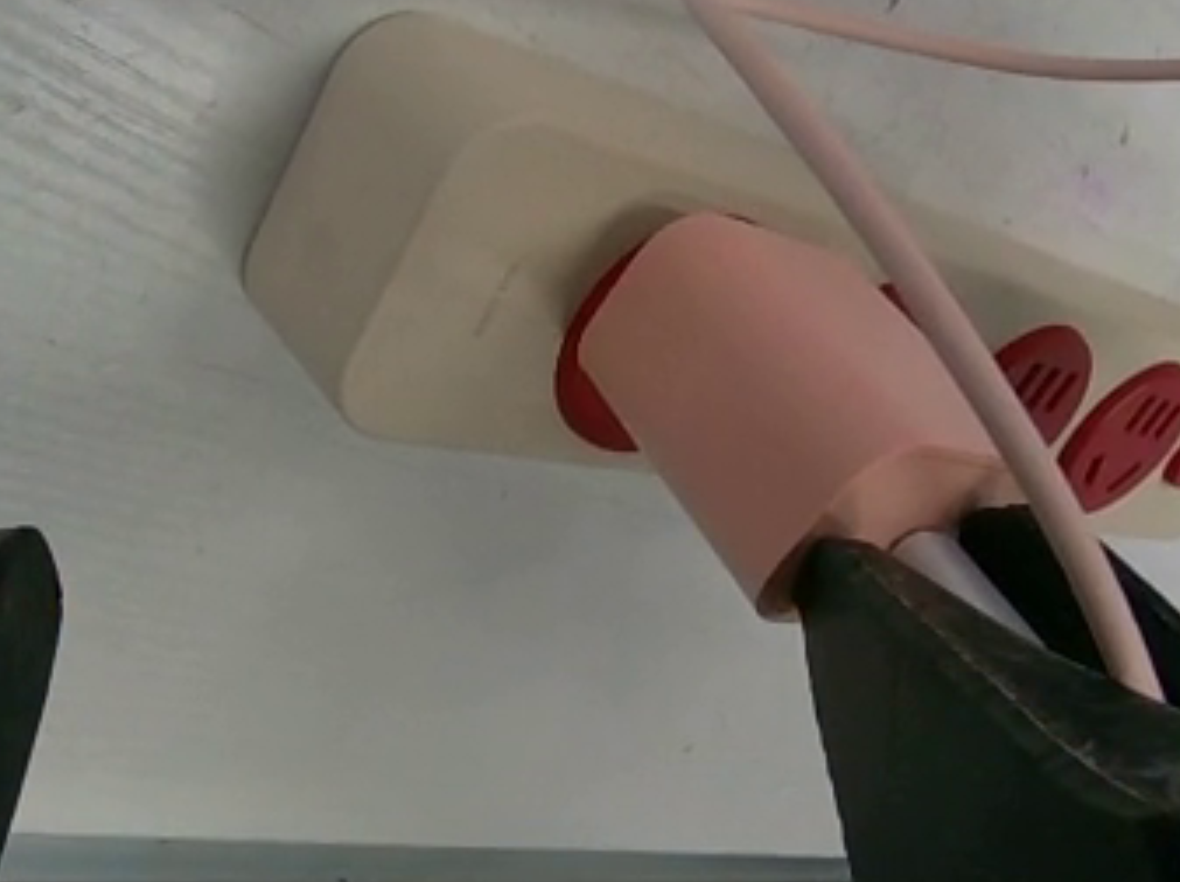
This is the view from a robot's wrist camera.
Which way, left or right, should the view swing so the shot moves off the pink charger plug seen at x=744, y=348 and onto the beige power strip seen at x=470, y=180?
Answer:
left
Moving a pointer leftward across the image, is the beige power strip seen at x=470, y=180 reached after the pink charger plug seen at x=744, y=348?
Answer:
yes
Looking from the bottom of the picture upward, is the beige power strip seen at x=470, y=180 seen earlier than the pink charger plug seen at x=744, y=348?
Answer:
no
